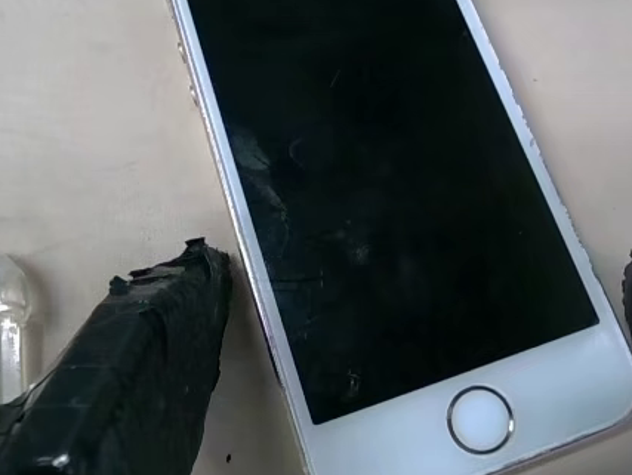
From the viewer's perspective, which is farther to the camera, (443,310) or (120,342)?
(443,310)

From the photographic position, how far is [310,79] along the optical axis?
0.108 meters

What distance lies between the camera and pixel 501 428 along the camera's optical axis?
89mm

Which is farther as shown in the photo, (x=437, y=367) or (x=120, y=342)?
(x=437, y=367)

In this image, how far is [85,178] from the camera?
11.3 centimetres

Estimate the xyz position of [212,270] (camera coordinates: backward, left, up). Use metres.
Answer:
(-0.101, 0.017, -0.005)

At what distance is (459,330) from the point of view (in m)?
0.093

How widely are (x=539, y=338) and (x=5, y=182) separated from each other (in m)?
0.100

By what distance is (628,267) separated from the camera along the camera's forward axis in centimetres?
9.2

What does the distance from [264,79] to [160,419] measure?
6.4 cm

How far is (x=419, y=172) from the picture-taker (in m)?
0.102

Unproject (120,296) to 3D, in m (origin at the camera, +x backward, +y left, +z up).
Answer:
(-0.078, 0.025, -0.008)

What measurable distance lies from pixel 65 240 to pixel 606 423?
3.84 inches

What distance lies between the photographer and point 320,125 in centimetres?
10.5

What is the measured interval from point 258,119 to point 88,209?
0.036 meters

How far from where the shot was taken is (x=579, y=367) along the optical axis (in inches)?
3.56

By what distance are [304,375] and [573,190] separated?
0.194 ft

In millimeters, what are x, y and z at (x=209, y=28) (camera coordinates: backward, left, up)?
(-113, 20, 40)

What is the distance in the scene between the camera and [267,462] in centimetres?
9.4

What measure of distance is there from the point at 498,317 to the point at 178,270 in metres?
0.052
